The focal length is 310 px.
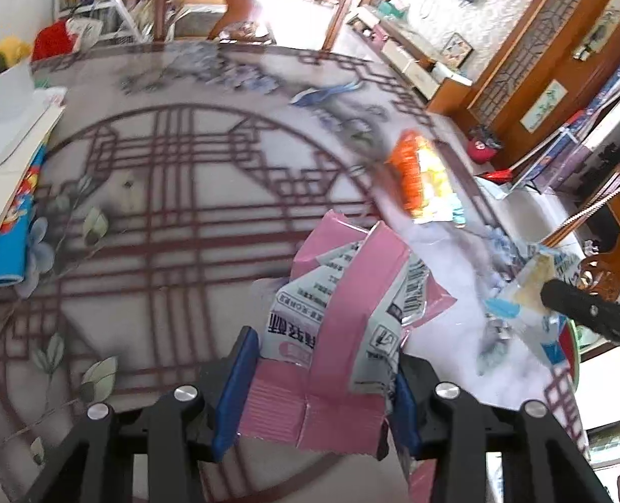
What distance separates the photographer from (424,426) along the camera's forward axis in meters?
0.064

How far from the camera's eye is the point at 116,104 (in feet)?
1.047

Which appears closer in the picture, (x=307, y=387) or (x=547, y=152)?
(x=307, y=387)

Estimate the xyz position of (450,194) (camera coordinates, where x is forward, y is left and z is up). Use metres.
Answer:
(0.322, -0.158, 0.065)

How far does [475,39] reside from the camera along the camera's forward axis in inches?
79.73

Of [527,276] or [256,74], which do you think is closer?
[527,276]

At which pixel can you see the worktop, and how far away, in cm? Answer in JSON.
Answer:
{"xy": [200, 191], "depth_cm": 28.6}

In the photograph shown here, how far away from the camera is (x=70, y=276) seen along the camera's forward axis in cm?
20.3

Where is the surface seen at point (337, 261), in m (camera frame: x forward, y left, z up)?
(0.110, -0.010, -0.004)

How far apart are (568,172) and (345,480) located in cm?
351.6

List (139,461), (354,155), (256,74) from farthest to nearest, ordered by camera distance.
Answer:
(256,74)
(354,155)
(139,461)

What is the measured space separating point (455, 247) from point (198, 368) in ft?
1.028

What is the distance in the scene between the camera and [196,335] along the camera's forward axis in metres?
0.217

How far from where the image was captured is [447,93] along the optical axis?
2206 mm

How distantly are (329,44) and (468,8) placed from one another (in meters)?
2.747

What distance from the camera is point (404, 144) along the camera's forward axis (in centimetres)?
32.1

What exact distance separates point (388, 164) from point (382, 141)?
5.0 cm

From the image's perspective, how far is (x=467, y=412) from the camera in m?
0.063
